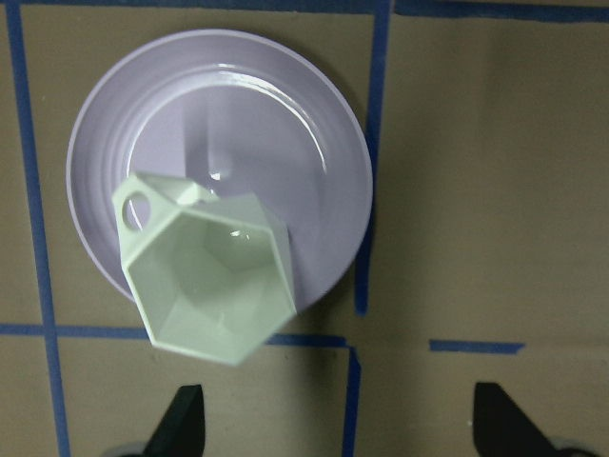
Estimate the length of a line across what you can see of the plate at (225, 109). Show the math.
True size ≈ 20.4 cm
Opposite edges: (68, 156), (371, 177)
Apparent size = √((371 − 68)² + (177 − 156)²) = 304 px
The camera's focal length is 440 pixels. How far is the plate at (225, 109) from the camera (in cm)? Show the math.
Depth = focal length × true size ÷ apparent size = 440 × 20.4 ÷ 304 = 29.5 cm
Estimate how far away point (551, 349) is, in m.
0.35
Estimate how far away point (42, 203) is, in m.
0.33
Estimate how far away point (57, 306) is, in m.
0.35
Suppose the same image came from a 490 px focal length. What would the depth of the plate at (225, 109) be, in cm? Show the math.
Depth = focal length × true size ÷ apparent size = 490 × 20.4 ÷ 304 = 32.9 cm
